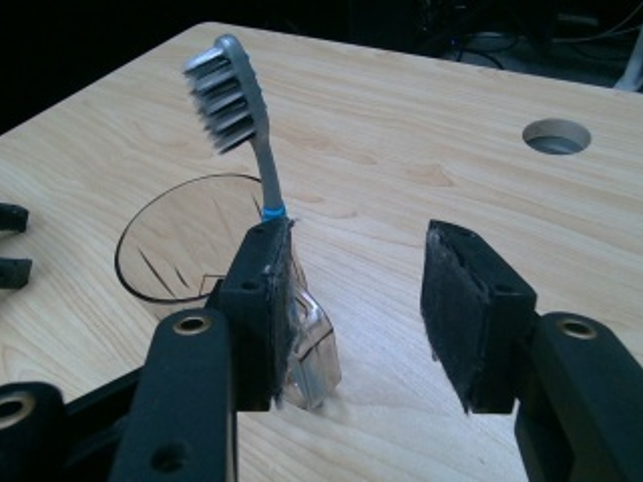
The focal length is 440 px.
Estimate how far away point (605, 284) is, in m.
0.253
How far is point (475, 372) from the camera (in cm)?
7.8
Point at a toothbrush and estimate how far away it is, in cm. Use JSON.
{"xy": [218, 71], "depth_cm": 11.2}
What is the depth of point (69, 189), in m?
0.416
